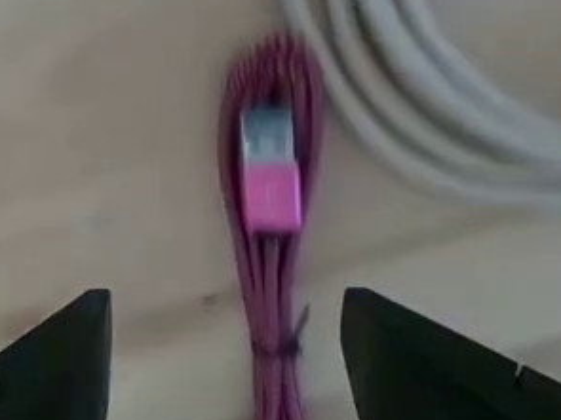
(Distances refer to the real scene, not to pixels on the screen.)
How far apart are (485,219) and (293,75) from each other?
0.071 meters

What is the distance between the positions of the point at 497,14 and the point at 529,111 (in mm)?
27

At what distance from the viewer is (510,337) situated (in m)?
0.206

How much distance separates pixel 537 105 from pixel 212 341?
115 mm

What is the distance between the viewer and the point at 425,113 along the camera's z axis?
17.3cm

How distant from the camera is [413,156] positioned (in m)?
0.180

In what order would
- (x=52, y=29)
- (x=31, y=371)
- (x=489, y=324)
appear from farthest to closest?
(x=489, y=324) → (x=52, y=29) → (x=31, y=371)

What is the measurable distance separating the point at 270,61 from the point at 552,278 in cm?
10.6

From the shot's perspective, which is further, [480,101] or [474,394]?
[480,101]

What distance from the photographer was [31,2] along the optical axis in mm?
153

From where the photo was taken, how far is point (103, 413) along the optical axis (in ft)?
0.313

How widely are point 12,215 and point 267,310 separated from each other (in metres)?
0.083

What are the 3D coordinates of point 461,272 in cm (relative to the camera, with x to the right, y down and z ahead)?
(5.2, 1.9, 19.6)

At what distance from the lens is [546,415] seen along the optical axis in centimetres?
6.9

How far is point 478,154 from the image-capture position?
0.179 m

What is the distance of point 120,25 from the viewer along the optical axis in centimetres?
15.8

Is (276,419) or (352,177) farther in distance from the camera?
(276,419)

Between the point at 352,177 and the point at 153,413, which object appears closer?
the point at 352,177

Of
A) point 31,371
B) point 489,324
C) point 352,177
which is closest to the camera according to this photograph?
point 31,371

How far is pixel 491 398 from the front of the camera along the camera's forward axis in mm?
72

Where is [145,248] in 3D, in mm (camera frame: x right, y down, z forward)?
(-41, 12, 184)

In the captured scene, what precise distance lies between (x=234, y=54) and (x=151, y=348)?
99 millimetres

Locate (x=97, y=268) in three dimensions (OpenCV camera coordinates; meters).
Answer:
(-0.057, 0.018, 0.186)
